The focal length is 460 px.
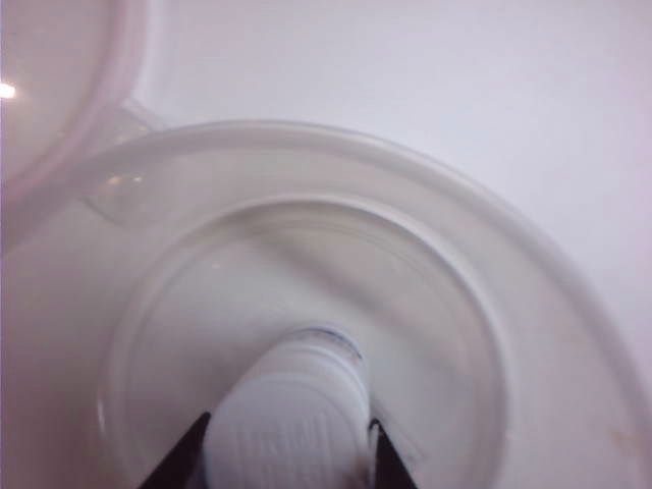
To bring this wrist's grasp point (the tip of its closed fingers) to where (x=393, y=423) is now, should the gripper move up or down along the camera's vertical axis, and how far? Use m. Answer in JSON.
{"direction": "down", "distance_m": 0.025}

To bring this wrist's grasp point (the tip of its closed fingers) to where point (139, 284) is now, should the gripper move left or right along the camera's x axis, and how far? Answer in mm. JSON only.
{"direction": "left", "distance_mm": 61}

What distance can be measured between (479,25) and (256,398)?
5.45 inches

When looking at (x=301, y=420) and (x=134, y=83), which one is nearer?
(x=301, y=420)

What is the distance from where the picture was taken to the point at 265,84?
16.3 centimetres

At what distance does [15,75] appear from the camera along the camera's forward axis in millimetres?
169

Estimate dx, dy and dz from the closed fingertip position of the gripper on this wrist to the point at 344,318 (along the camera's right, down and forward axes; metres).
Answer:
(0.013, -0.011, 0.065)

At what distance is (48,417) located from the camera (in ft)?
0.562

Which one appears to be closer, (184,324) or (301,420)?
(301,420)

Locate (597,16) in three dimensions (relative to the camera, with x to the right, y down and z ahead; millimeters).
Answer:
(88, -75, 153)

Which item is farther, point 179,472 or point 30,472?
point 30,472

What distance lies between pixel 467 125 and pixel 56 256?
0.154 metres

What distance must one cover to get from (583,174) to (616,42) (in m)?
0.045

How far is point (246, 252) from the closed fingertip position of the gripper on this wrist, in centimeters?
7.9

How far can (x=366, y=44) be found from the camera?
0.160 m

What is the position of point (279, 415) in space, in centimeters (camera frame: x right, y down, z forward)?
(-1.0, 3.3, 9.0)

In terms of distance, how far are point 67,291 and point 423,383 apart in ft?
0.433

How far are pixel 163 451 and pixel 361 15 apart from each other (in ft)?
0.553

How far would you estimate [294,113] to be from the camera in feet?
0.533

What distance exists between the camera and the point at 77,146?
0.166 metres

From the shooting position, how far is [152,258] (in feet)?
0.549

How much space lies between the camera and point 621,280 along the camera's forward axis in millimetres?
153

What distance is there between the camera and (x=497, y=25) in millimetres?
156

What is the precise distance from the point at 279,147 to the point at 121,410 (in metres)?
0.111

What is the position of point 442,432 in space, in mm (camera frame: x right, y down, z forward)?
(38, 64, 158)
